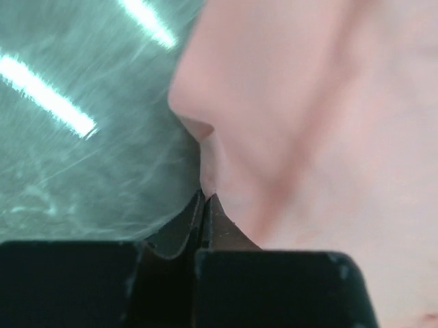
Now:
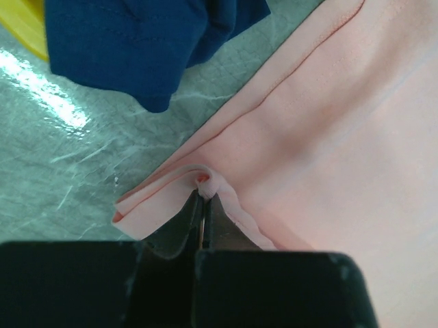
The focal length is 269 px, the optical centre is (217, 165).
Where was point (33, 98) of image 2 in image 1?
out of view
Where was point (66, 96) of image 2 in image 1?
out of view
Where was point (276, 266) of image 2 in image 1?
on the gripper
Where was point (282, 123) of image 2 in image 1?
out of view
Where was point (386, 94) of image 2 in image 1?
out of view
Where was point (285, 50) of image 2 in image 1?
out of view
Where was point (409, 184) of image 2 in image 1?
out of view
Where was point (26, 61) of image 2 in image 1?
out of view
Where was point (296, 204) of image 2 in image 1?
[377, 78]
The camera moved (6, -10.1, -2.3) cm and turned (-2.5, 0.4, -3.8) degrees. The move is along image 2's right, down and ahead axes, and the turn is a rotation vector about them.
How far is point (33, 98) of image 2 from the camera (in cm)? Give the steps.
Same point in image 1: out of view, so can't triangulate
Depth ≈ 14.8 cm
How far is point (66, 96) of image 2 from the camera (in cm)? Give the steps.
Same point in image 1: out of view, so can't triangulate
Depth ≈ 15.1 cm
